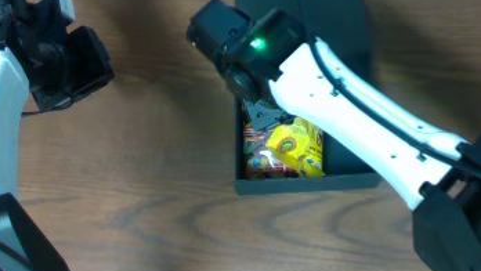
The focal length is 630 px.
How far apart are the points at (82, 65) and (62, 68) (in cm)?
3.7
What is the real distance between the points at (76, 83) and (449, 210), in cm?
47.4
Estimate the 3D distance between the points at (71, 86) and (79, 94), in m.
0.022
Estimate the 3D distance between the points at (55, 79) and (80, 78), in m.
0.043
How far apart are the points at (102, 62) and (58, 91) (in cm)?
5.9
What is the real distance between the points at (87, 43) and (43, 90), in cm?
7.6
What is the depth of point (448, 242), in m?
0.477
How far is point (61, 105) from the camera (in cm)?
75.9
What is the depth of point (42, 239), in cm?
46.9
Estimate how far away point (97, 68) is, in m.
0.736
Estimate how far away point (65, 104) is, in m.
0.761
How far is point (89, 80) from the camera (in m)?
0.739
